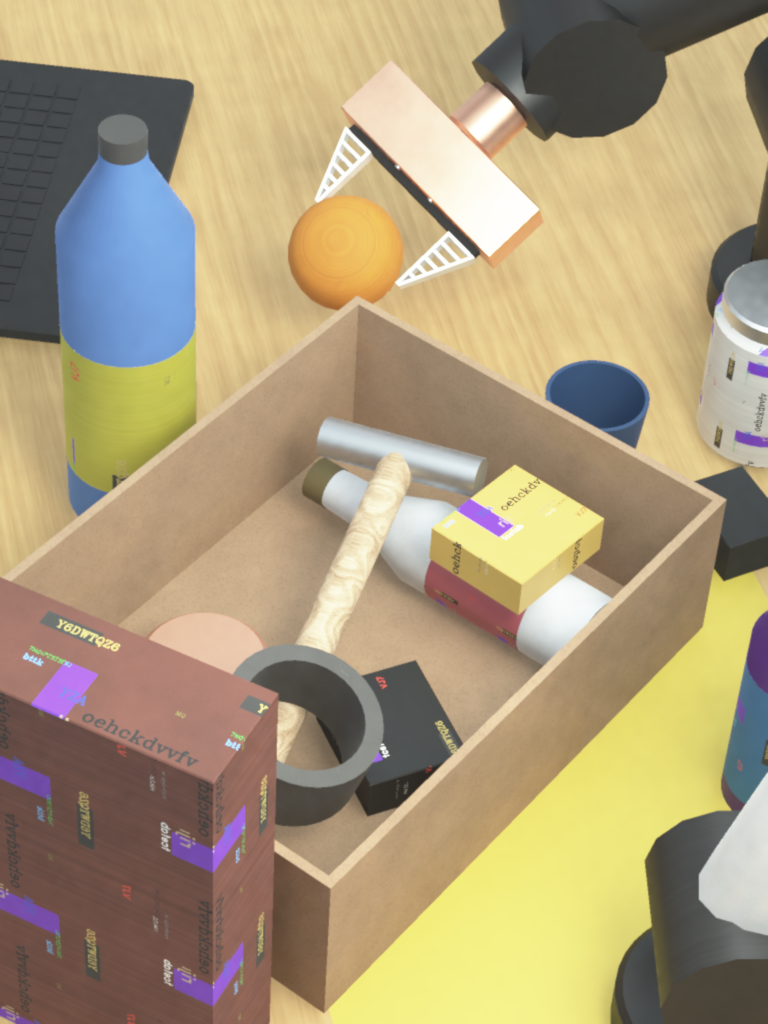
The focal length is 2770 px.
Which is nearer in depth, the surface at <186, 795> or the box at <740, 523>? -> The surface at <186, 795>
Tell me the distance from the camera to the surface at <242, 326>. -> 2.03 metres
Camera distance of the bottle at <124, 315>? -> 1.73 metres
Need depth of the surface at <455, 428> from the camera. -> 1.88 metres
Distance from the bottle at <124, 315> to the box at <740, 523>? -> 0.44 metres
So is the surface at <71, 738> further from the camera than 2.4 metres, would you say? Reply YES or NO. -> NO
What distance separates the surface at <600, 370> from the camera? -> 1.87 metres
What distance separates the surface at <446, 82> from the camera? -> 2.25 metres
